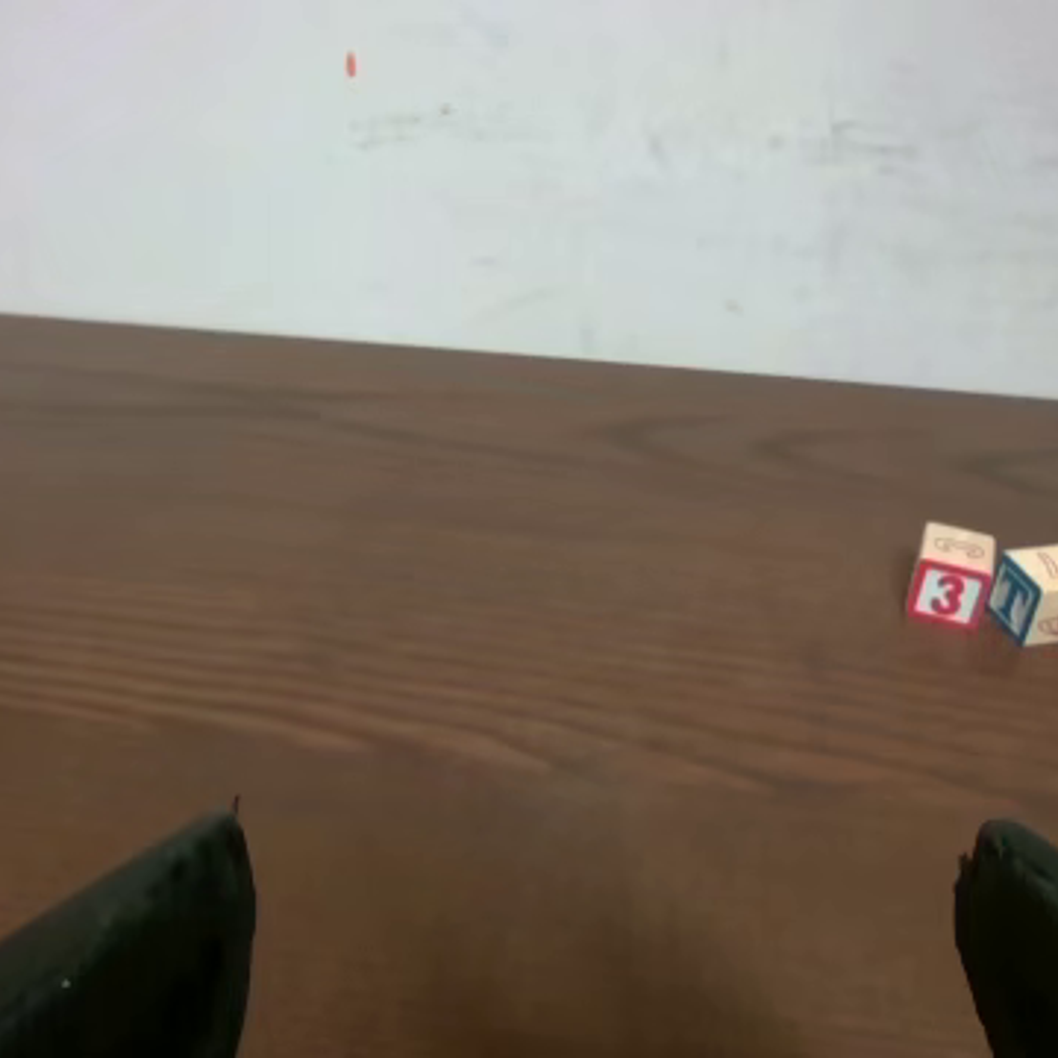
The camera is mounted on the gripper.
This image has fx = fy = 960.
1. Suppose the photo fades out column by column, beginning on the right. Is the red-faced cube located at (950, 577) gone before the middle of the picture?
Yes
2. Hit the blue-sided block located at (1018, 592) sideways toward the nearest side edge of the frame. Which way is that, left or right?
Right
